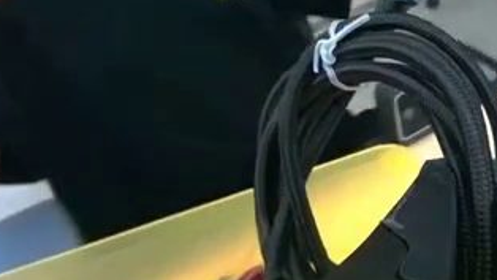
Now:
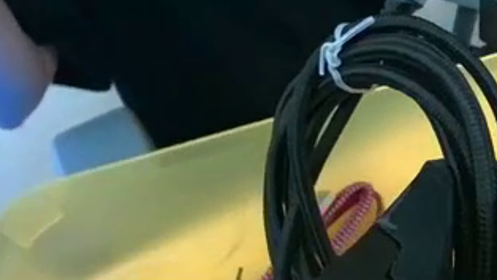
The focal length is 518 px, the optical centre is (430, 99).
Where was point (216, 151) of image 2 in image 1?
[127, 245]
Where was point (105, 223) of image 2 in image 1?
out of view
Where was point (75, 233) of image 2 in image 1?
out of view
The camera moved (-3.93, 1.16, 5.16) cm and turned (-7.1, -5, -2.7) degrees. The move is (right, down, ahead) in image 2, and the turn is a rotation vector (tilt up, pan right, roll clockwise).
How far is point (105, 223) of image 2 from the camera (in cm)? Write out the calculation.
Match in image 1: out of view, so can't triangulate
Depth by eye ~ 25.1 cm
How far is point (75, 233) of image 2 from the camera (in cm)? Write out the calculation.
Match in image 1: out of view, so can't triangulate
Depth by eye ~ 24.7 cm
